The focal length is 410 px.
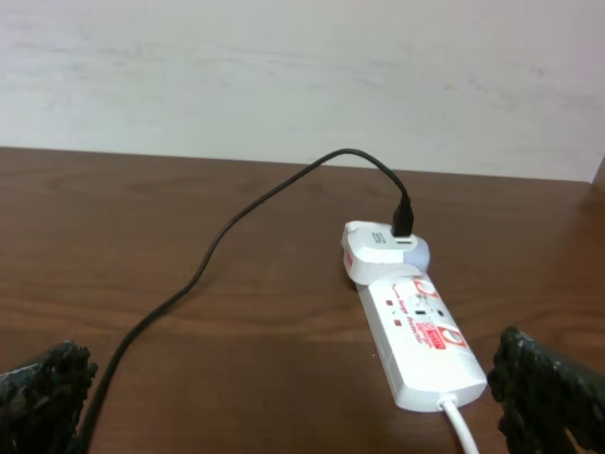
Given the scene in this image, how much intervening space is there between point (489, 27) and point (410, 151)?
7.61 inches

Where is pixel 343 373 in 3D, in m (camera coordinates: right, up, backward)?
(0.030, -0.108, -0.303)

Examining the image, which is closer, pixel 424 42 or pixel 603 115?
pixel 424 42

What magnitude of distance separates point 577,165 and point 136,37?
700mm

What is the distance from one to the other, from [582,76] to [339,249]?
1.533ft

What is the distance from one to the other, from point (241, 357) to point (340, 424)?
0.09 m

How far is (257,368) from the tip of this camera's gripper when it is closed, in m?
0.21

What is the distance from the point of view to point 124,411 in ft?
0.84

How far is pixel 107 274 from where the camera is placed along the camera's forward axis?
36.7cm

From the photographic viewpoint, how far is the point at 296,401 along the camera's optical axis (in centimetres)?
27.8

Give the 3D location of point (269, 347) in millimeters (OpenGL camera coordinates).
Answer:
(-26, -93, -315)

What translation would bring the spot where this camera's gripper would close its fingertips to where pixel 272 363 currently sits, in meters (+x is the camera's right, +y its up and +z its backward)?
(-0.017, -0.067, -0.208)

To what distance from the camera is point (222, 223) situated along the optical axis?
46.0 cm

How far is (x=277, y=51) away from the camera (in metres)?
0.55

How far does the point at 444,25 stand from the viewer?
1.807 feet

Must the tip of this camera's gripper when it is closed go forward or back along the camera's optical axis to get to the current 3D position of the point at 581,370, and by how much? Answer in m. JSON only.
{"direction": "back", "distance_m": 0.019}

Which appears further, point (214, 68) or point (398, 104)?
point (398, 104)

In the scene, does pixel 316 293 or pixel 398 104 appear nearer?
pixel 316 293

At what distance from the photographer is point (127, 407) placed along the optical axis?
0.849 ft

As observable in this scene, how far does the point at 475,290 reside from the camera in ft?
1.33

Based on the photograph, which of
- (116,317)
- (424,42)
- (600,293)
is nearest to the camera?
(116,317)

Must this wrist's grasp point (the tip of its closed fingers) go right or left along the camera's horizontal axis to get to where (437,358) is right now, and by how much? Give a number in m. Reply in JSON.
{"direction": "right", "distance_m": 0.100}

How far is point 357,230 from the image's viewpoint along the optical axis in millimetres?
366

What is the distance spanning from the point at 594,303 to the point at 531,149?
33.0 centimetres

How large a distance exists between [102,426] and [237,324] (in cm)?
12.0

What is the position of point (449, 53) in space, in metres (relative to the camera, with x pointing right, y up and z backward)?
(0.201, 0.238, -0.571)

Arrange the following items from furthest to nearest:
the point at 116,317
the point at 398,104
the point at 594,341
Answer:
the point at 398,104 → the point at 594,341 → the point at 116,317
